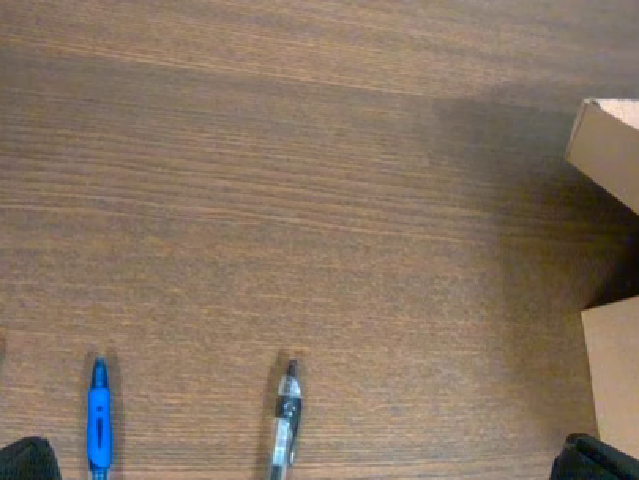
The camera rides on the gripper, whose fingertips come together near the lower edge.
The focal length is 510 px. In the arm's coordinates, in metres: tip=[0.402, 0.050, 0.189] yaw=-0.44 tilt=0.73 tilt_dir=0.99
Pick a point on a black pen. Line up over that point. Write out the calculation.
Black pen: at (289, 392)
Spot straight below the gripper: (266, 433)
Gap right in the picture ≈ 0.012 m
Gap up in the picture ≈ 0.022 m
Picture right, in the arm's axes = (cos(yaw), sin(yaw)) = (cos(-0.44), sin(-0.44)) = (0.905, -0.426)
Picture up, in the arm's axes = (-sin(yaw), cos(yaw)) = (0.426, 0.905)
Move = gap right × picture right + gap up × picture up = 0.012 × (0.905, -0.426) + 0.022 × (0.426, 0.905) = (0.020, 0.015) m
New position = tip + move = (0.402, 0.050) + (0.020, 0.015) = (0.422, 0.065) m
Length of the move = √(0.020² + 0.015²) = 0.025 m
Lined up to begin with (within 0.02 m)? 0.025 ≥ 0.02, so no
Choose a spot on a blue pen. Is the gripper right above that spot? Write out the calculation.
Blue pen: at (100, 398)
Spot straight below the gripper: (266, 433)
Gap right in the picture ≈ -0.088 m
Gap up in the picture ≈ 0.017 m
Picture right, in the arm's axes = (cos(yaw), sin(yaw)) = (cos(-0.44), sin(-0.44)) = (0.905, -0.426)
Picture up, in the arm's axes = (-sin(yaw), cos(yaw)) = (0.426, 0.905)
Move = gap right × picture right + gap up × picture up = -0.088 × (0.905, -0.426) + 0.017 × (0.426, 0.905) = (-0.072, 0.053) m
New position = tip + move = (0.402, 0.050) + (-0.072, 0.053) = (0.330, 0.103) m
Length of the move = √((-0.072)² + 0.053²) = 0.089 m
Lined up (within 0.02 m)? 0.089 ≥ 0.02, so no
